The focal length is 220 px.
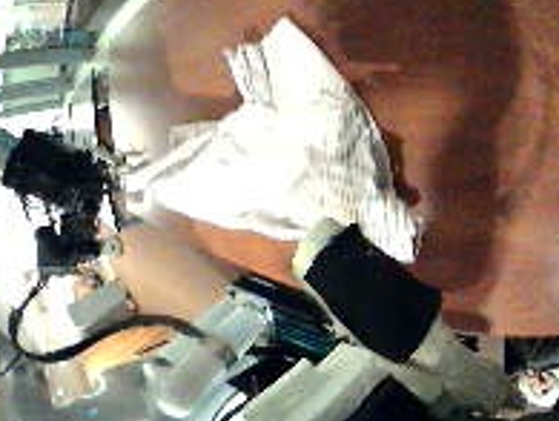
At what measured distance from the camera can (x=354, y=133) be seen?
209 millimetres

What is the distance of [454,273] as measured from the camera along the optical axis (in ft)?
0.732

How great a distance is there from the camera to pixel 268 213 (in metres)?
0.302

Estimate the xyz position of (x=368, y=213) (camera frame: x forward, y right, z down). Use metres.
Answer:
(0.218, 0.093, 0.004)

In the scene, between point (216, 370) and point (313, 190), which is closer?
point (313, 190)

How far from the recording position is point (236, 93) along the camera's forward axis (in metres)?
0.294

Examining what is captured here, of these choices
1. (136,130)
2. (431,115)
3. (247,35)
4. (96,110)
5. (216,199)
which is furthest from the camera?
(96,110)

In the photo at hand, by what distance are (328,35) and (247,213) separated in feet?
0.861

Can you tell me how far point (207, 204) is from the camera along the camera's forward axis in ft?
1.167

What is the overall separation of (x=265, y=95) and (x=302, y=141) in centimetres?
7.8

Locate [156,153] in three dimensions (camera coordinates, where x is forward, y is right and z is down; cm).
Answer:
(47.0, -30.3, -13.5)

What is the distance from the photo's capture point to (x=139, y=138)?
50.1 centimetres

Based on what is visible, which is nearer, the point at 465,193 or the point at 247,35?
the point at 465,193

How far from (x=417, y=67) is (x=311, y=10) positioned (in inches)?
5.73

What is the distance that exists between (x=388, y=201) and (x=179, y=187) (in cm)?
33.4

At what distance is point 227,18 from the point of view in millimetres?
250

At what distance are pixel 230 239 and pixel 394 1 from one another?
44.7cm

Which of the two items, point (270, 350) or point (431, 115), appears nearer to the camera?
point (431, 115)

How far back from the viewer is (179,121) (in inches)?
15.19

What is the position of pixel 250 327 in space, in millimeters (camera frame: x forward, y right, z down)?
(498, -68, 290)

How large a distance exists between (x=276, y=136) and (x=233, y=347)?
460mm

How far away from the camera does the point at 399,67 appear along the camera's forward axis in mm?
179

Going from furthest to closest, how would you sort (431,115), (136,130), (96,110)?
(96,110)
(136,130)
(431,115)
